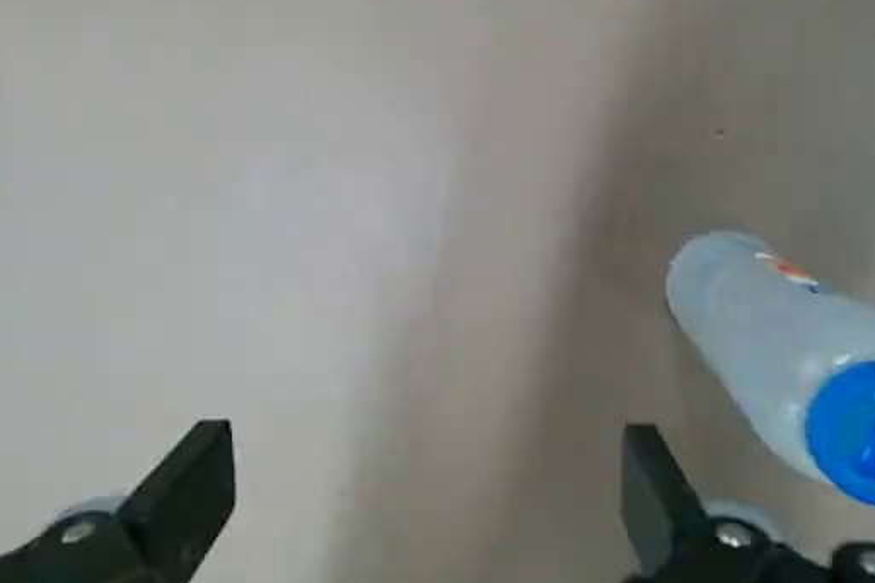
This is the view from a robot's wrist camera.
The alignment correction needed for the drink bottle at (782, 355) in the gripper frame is 6.4 inches to the right and 1.5 inches down.
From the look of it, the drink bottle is 12.8 inches from the camera.
